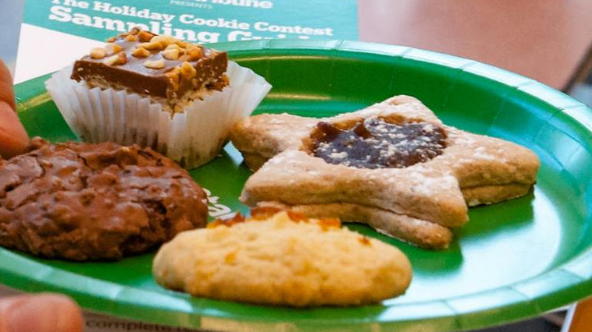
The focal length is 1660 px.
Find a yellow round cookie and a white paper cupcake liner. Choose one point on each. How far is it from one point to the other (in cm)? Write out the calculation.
Yellow round cookie: pixel (282, 263), depth ≈ 41.0 cm
White paper cupcake liner: pixel (158, 120), depth ≈ 50.9 cm
Gap in the image plane ≈ 5.2 cm
Depth gap = 50.9 - 41.0 = 9.9 cm
Total distance = sqrt(gap in the image plane^2 + depth gap^2) = sqrt(5.2^2 + 9.9^2) = 11.2 cm
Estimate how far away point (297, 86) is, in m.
0.549
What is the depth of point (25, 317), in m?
0.359
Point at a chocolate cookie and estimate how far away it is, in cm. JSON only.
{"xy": [85, 201], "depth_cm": 44.8}
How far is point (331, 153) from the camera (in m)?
0.491
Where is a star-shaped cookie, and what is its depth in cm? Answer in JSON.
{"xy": [381, 169], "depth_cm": 48.0}
